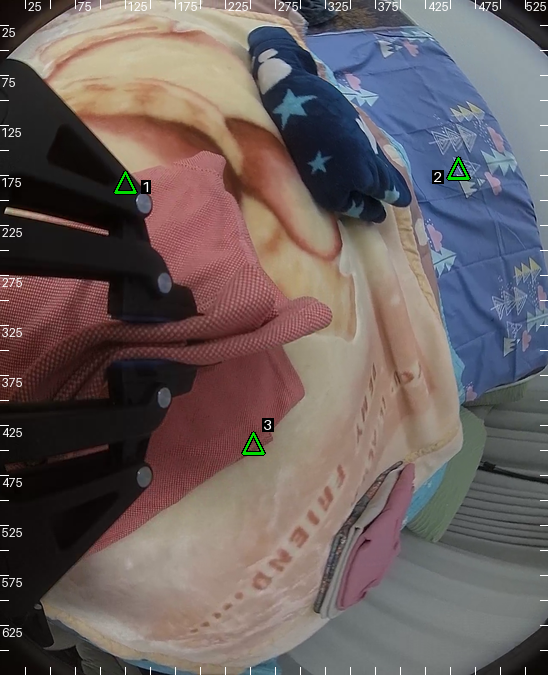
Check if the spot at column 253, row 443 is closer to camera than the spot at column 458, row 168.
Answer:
yes
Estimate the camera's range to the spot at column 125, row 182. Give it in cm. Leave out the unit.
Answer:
5.6
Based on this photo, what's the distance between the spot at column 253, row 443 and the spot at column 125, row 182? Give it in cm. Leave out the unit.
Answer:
18.5
